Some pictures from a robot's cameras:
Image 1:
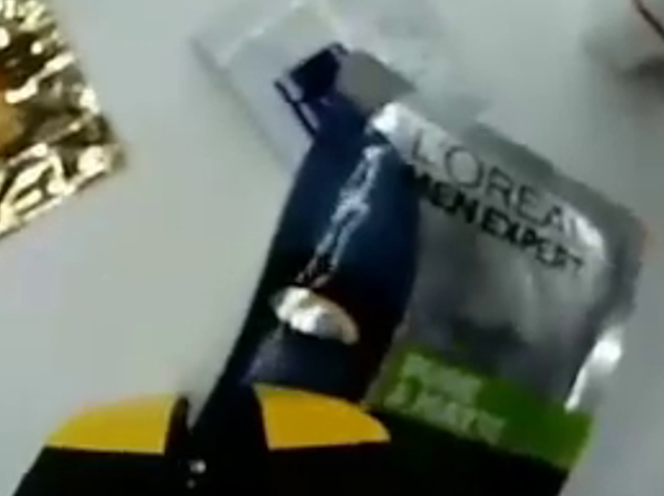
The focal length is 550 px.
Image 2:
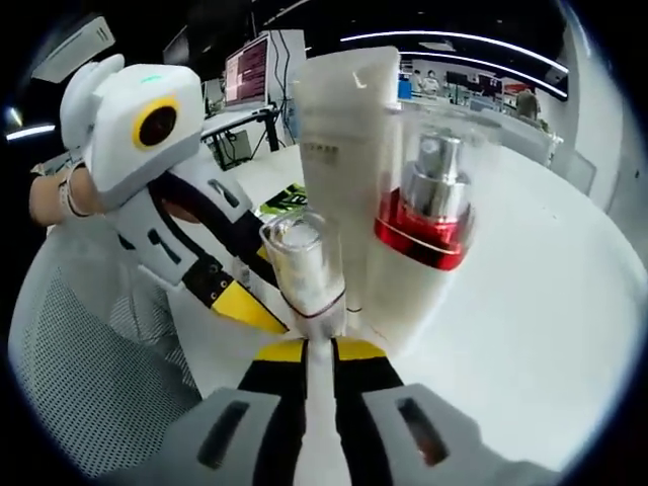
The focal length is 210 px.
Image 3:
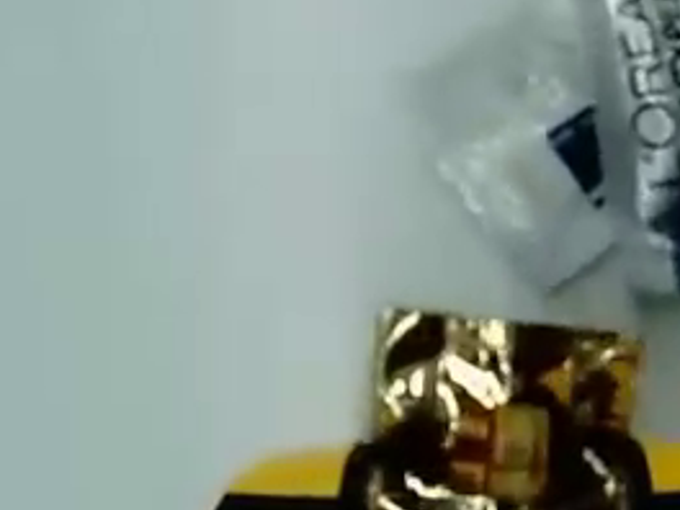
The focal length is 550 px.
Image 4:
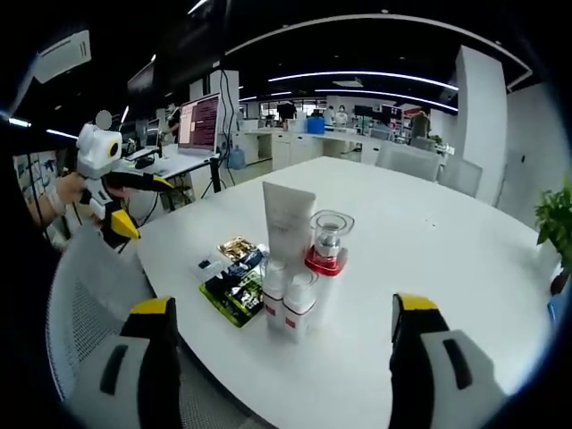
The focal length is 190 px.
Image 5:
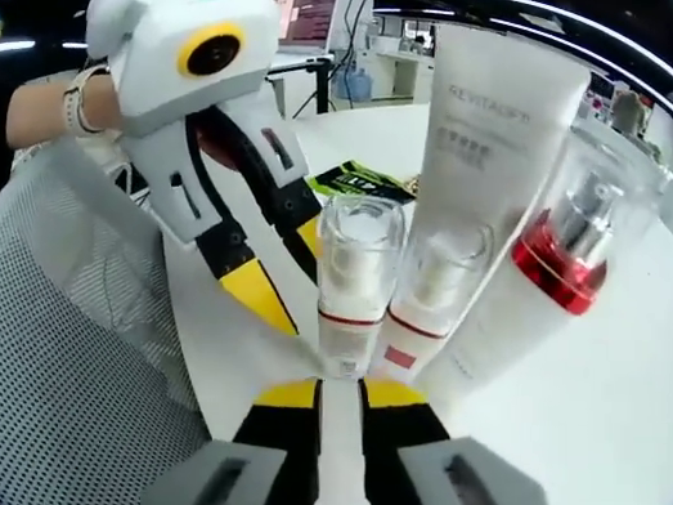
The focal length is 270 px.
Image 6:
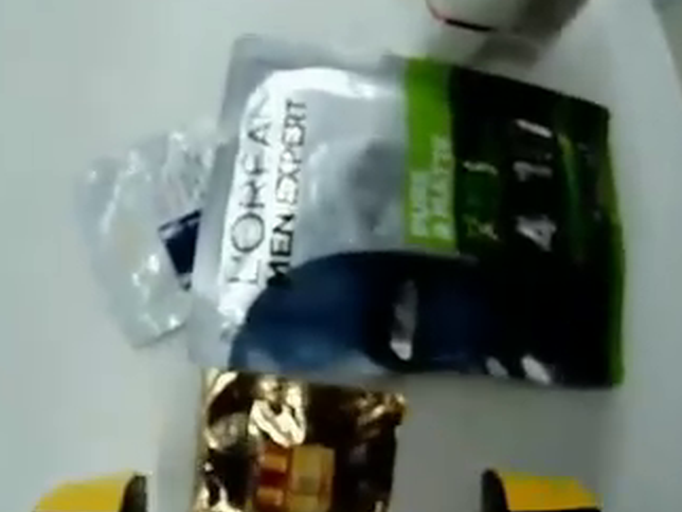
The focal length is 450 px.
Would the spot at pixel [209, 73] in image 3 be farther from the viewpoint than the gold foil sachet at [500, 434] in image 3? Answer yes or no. Yes
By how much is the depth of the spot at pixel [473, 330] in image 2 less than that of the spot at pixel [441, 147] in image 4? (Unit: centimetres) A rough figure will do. 293 centimeters
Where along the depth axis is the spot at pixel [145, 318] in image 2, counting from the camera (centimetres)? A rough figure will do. 19 centimeters
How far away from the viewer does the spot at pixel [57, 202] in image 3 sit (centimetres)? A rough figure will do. 16 centimeters
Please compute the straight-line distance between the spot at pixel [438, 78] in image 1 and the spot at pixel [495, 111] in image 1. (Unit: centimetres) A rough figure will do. 2 centimeters
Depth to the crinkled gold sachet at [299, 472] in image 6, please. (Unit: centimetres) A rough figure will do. 13 centimeters
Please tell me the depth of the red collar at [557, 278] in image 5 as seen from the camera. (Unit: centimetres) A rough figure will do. 6 centimeters
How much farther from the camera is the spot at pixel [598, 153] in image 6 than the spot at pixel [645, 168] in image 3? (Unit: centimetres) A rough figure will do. 5 centimeters
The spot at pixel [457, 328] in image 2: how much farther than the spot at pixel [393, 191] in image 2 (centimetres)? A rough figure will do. 7 centimeters
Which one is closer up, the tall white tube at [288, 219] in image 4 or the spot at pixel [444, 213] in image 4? The tall white tube at [288, 219] in image 4
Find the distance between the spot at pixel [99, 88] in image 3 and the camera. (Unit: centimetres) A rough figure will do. 16 centimeters
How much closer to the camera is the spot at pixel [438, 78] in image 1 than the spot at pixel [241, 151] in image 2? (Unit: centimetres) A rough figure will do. 165 centimeters
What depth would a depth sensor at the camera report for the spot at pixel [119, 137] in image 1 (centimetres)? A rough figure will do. 12 centimeters
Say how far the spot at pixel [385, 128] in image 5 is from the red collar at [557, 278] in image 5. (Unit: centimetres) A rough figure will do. 49 centimeters
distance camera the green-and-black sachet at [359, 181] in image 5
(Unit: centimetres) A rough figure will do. 33 centimeters
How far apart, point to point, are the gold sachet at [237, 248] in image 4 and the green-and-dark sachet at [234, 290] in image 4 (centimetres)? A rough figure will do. 12 centimeters
